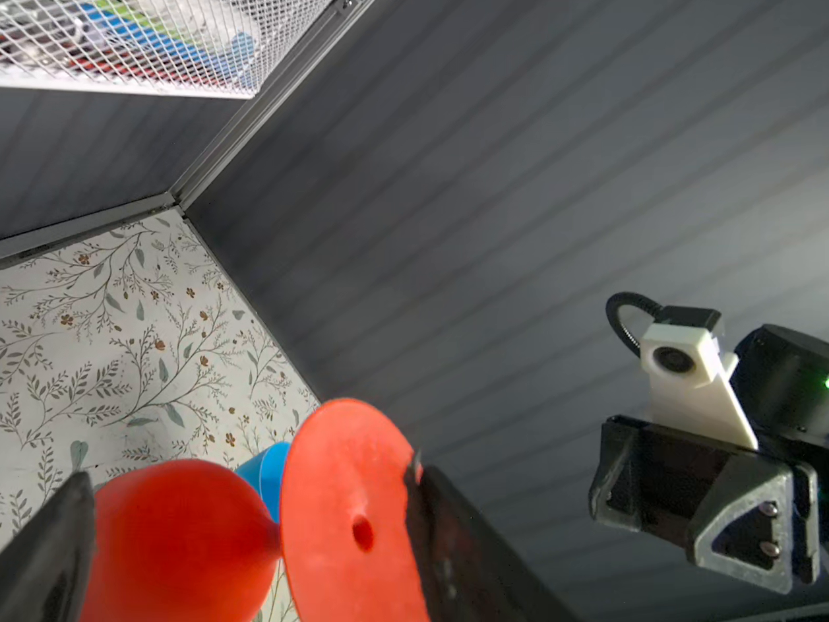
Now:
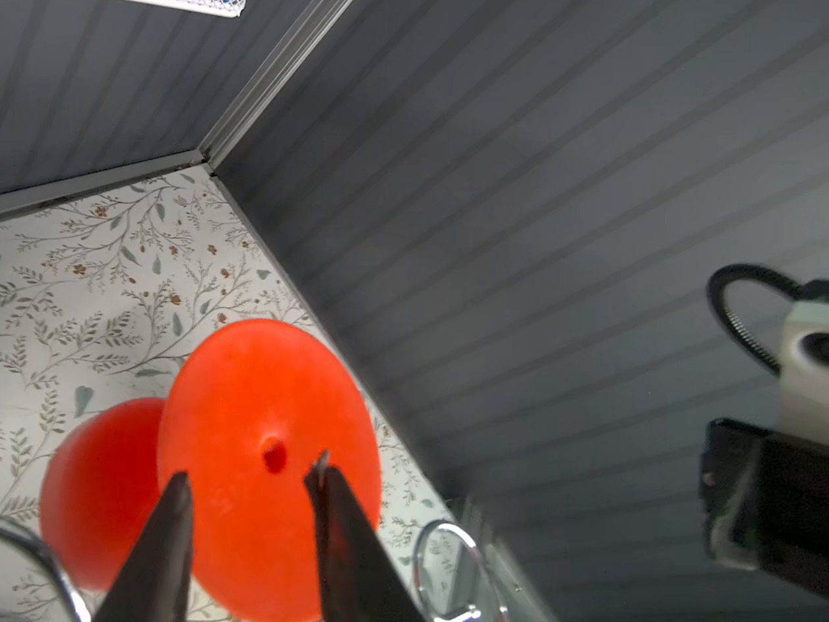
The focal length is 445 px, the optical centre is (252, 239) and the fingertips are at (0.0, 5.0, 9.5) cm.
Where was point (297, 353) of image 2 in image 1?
[368, 430]
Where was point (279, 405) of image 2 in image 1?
[360, 484]
